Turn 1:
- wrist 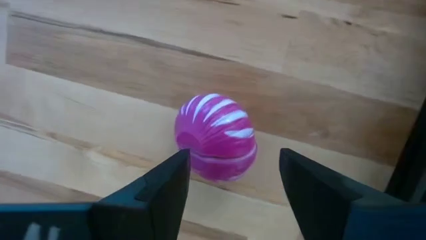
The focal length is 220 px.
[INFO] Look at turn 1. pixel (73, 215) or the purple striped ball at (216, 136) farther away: the purple striped ball at (216, 136)
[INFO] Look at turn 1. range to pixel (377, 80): 14.6 centimeters
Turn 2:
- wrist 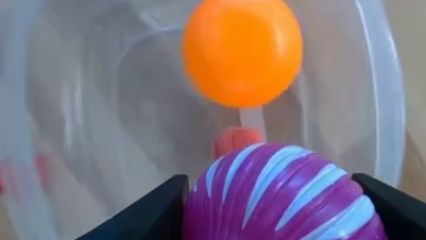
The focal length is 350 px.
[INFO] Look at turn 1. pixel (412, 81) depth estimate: 14.5 centimeters
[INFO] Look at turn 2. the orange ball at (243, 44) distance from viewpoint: 13.8 centimeters
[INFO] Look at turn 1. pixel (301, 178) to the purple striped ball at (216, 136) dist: 4.8 centimeters
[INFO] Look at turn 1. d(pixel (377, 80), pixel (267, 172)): 10.0 centimeters
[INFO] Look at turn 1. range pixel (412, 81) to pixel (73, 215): 19.5 centimeters
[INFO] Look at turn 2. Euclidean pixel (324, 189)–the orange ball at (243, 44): 8.0 centimeters
